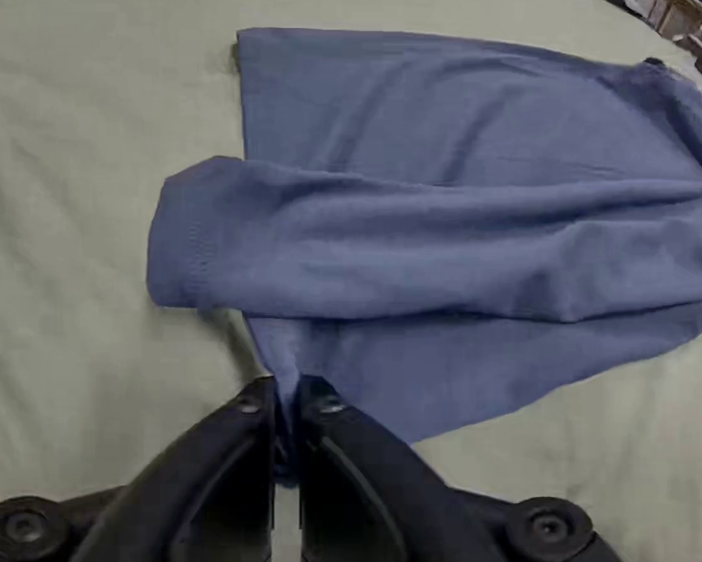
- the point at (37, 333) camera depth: 11.6 centimeters
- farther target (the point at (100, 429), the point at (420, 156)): the point at (420, 156)
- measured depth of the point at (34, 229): 13.5 centimeters
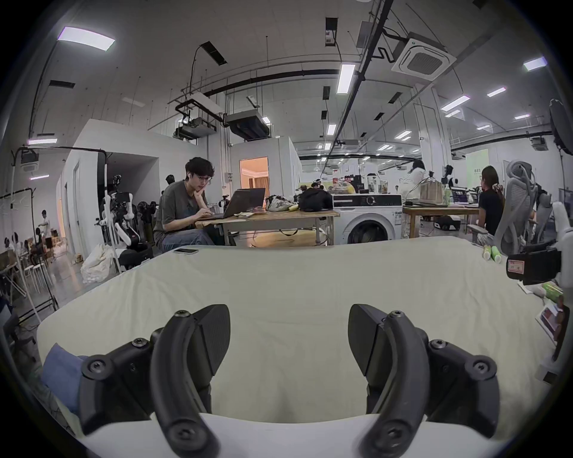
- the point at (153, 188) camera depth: 375.0 centimeters
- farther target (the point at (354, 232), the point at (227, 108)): the point at (227, 108)
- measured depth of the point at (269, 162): 596.3 centimeters
